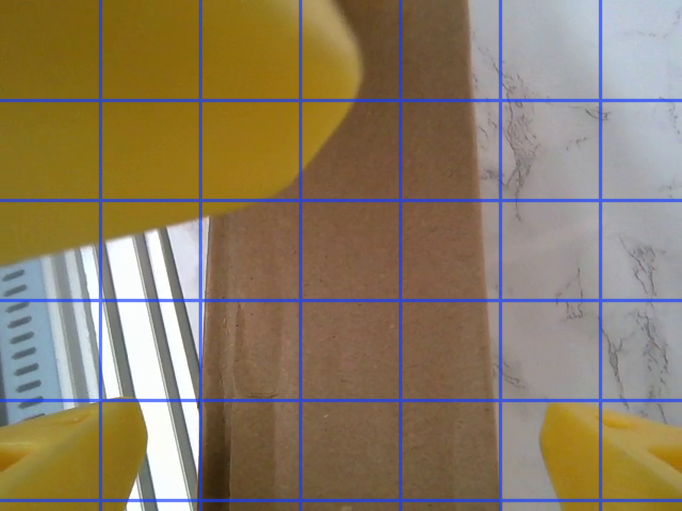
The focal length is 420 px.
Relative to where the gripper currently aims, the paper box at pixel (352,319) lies 0.00 m to the right and 0.03 m up.
